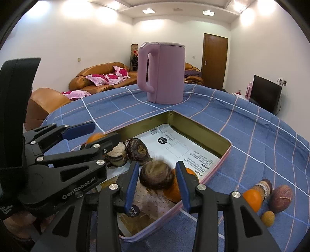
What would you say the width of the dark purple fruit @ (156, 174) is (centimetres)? I'd estimate 3.2 centimetres.
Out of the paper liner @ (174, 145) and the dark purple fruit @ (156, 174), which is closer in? That would be the dark purple fruit.
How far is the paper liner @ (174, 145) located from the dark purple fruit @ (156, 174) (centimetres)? Around 13.1 centimetres.
